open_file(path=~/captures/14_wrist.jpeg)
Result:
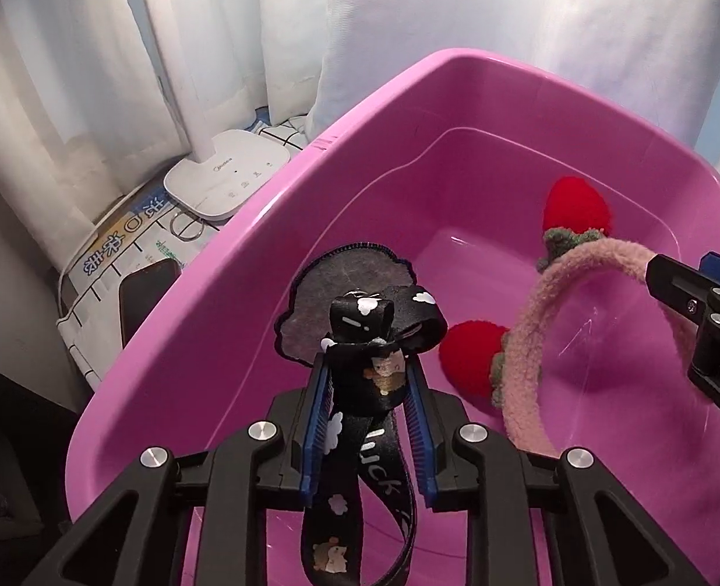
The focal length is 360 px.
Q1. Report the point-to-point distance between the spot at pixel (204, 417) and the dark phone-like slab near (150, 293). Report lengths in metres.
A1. 0.242 metres

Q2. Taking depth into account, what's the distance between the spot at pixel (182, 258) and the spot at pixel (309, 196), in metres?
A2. 0.263 metres

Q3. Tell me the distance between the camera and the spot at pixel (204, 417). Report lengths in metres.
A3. 0.136 metres

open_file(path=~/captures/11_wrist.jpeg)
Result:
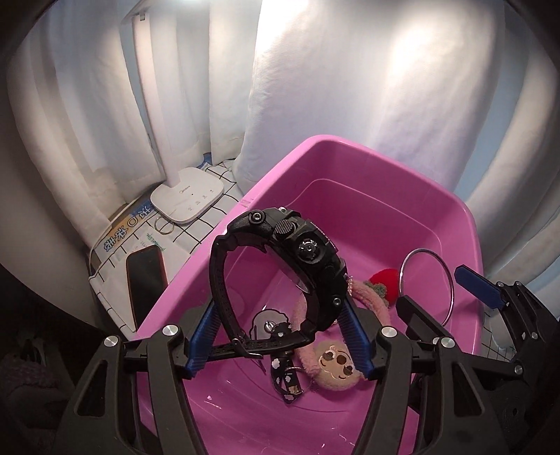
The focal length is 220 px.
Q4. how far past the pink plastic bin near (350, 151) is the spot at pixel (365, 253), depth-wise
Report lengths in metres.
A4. 0.104 metres

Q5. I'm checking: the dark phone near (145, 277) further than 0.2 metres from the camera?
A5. yes

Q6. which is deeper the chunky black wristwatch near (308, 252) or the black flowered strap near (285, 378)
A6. the black flowered strap

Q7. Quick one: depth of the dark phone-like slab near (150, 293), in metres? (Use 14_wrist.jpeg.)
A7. 0.320 metres

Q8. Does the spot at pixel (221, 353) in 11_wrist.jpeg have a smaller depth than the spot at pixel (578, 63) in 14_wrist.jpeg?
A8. yes

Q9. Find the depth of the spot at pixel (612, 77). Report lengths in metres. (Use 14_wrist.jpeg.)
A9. 0.178 metres

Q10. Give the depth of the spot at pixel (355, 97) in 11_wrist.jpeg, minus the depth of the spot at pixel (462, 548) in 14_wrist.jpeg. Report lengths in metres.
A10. 0.055 metres

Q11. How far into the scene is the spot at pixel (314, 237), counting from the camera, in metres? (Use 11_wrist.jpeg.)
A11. 0.088 metres

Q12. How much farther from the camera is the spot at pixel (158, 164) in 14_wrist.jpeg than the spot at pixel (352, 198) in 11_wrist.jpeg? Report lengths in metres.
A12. 0.090 metres

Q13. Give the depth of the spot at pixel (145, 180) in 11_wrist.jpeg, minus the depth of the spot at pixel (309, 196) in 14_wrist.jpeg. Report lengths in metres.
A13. 0.240 metres

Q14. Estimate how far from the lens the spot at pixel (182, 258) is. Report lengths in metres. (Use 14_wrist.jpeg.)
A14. 0.349 metres

